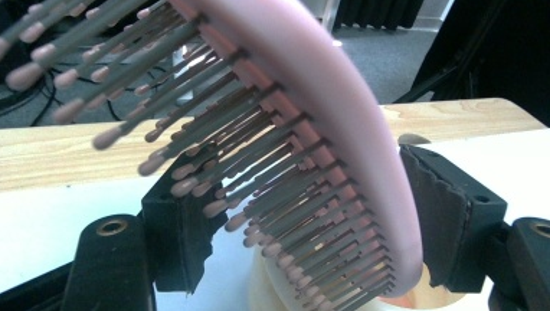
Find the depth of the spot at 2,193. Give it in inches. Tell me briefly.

The camera is separated from the spot at 2,193 by 8.6in.

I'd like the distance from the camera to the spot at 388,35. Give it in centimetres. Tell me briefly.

From the viewpoint of this photo, the spot at 388,35 is 215.5cm away.

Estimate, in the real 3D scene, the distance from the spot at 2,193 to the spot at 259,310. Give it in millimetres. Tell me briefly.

Taking depth into account, the spot at 2,193 and the spot at 259,310 are 200mm apart.

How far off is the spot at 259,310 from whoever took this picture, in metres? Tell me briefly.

From the lens, the spot at 259,310 is about 0.158m away.

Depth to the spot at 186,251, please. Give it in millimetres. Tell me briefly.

In camera coordinates, the spot at 186,251 has a depth of 75mm.

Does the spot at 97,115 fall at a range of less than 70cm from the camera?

nope

